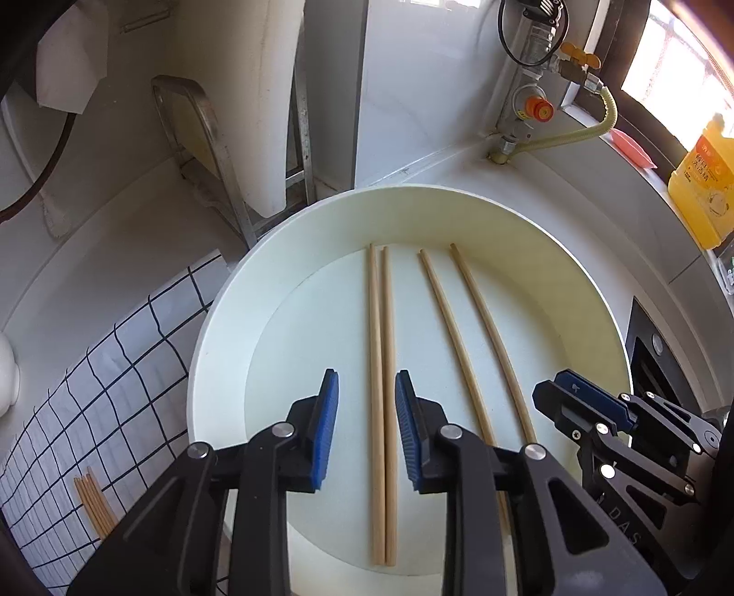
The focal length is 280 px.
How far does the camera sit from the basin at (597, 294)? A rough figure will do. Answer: 6 in, roughly.
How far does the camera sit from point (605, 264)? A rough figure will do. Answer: 12 in, roughly.
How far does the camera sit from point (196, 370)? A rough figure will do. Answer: 5 in, roughly.
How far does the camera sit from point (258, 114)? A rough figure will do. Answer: 5 in, roughly.
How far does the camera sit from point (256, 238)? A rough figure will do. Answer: 9 in, roughly.
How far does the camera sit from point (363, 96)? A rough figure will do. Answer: 6 in, roughly.
